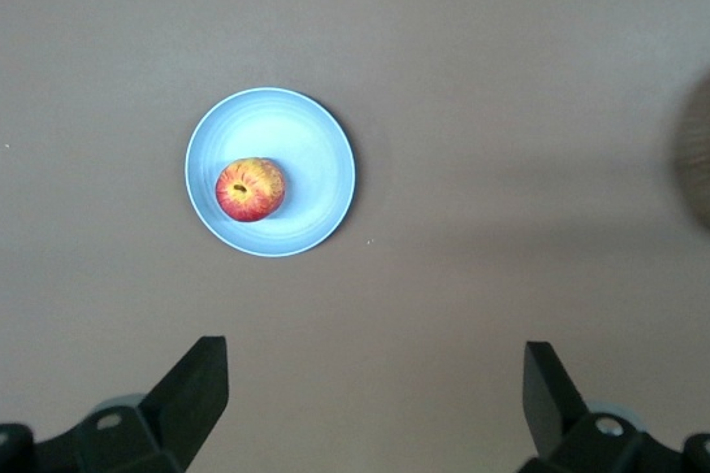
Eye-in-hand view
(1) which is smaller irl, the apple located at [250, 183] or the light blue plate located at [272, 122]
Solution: the apple
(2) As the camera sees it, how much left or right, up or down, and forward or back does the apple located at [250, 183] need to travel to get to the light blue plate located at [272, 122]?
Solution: right 1.0cm; up 7.2cm; forward 5.2cm
